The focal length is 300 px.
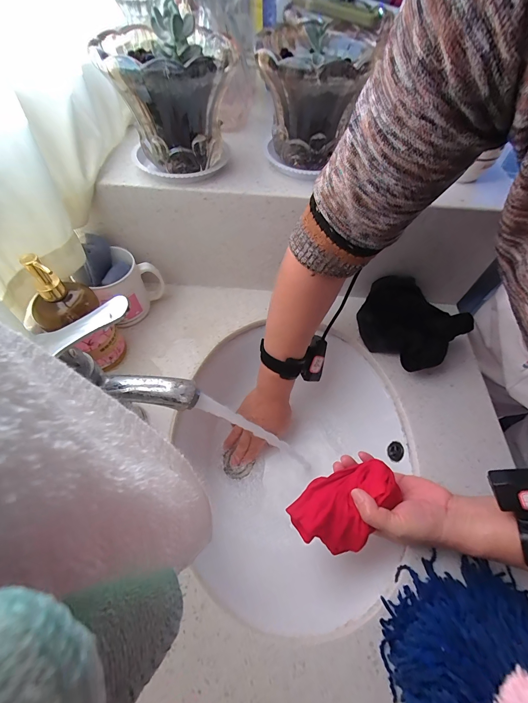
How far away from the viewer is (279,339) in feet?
1.345

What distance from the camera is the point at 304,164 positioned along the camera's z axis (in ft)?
1.350

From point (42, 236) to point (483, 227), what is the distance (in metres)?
0.586

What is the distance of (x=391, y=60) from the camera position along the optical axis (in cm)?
19.2

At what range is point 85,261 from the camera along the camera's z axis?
1.380ft

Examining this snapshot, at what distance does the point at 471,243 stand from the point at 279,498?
1.631ft

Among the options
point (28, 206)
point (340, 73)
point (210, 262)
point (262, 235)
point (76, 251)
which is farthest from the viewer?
point (210, 262)

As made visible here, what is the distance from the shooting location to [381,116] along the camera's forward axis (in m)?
0.212

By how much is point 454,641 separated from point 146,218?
1.952 feet

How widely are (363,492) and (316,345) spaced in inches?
8.41

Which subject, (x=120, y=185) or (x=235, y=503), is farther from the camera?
(x=235, y=503)

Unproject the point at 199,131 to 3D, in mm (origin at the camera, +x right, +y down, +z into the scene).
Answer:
(-79, -269, 366)

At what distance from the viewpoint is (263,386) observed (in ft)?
1.527

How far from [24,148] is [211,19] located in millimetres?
307

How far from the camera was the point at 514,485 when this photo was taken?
275 mm

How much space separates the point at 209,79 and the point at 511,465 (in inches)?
23.18

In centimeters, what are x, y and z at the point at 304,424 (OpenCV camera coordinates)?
(7.5, 13.3, 54.6)

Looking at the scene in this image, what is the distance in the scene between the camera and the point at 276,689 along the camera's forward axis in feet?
0.921

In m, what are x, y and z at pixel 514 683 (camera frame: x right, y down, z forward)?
(0.043, 0.057, 0.052)

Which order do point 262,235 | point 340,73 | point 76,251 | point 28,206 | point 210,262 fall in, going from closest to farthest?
point 340,73 < point 28,206 < point 76,251 < point 262,235 < point 210,262

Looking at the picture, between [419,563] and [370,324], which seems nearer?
[419,563]

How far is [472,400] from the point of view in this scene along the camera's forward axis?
0.449m

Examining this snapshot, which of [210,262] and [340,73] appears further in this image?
[210,262]
